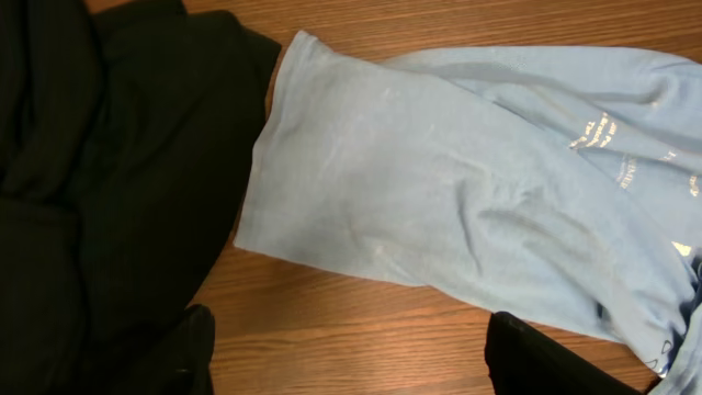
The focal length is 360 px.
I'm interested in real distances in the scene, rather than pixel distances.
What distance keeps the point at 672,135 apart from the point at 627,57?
81 mm

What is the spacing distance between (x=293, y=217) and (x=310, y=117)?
0.086 meters

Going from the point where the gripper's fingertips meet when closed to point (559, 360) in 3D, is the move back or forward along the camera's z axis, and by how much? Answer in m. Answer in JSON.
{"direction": "back", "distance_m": 0.029}

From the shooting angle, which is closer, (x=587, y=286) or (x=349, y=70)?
(x=349, y=70)

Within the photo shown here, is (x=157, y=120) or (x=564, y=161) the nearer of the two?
(x=157, y=120)

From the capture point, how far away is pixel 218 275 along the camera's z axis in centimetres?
30.9

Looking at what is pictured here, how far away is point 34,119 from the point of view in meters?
0.270

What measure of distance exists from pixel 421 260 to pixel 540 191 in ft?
0.398

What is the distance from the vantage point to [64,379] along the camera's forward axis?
0.924 feet

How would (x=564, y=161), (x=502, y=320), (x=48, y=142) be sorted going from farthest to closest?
(x=564, y=161) > (x=48, y=142) > (x=502, y=320)

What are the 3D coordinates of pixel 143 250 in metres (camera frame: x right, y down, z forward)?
(-0.169, 0.043, 0.288)

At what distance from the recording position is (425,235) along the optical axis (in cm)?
31.3

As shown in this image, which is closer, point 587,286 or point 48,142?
point 48,142

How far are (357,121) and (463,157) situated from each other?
9.7 centimetres

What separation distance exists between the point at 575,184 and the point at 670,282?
0.134 meters

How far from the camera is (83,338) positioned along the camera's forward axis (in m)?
0.288

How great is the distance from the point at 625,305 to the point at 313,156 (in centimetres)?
31.9

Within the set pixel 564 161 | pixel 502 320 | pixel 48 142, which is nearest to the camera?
pixel 502 320

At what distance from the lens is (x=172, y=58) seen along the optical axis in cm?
27.8

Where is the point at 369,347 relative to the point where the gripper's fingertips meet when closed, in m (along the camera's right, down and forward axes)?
(0.017, 0.101, 0.227)

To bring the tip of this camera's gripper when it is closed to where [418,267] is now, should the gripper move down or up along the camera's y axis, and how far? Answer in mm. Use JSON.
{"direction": "down", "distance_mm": 27}

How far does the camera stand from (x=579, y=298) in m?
0.326

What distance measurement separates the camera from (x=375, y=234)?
31.1 centimetres

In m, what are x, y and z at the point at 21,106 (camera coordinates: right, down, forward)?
(-0.252, -0.070, 0.270)

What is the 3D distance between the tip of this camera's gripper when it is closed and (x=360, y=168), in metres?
0.218

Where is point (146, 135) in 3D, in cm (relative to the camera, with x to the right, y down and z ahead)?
(-16.1, -4.9, 27.8)

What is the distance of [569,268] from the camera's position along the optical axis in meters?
0.322
